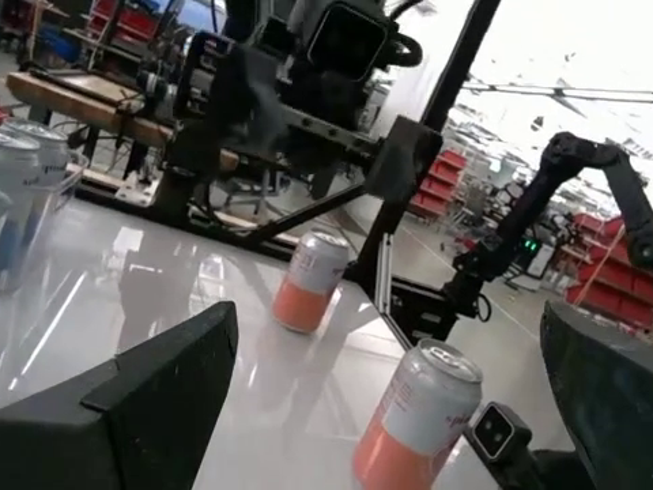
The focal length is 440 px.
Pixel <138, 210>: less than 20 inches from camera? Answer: Nope
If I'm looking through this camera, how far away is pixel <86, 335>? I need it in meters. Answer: I'd estimate 0.407 meters.
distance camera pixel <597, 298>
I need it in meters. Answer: Roughly 3.863 meters from the viewpoint.
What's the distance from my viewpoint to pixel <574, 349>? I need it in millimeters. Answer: Looks like 88 millimeters.
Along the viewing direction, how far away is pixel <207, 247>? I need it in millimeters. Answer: Close to 728 millimeters.
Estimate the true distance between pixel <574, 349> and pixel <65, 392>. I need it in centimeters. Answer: About 9.2 centimeters, straight-line.
